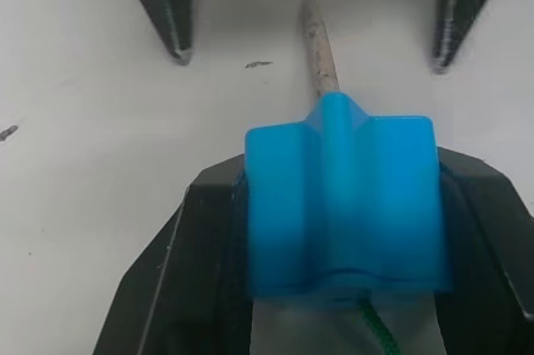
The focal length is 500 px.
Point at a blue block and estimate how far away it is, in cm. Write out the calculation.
Location: (346, 215)
Opposite edges: (248, 201), (440, 194)
Apparent size = √((440 - 248)² + (201 - 194)²) = 192 px
Physical size ≈ 3.0 cm
Depth = focal length × physical size / apparent size = 500 × 3.0 / 192 = 7.8 cm
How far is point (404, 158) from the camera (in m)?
0.079
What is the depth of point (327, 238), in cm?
7.1
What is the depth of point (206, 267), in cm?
6.3
